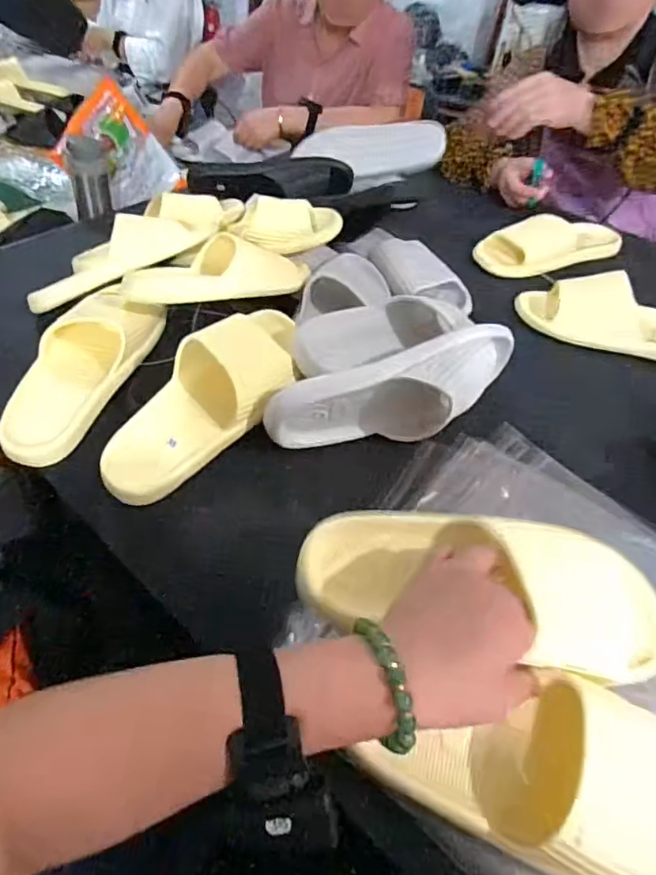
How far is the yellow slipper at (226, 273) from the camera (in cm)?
65.4
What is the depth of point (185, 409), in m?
0.516
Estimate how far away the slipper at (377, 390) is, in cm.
54.3
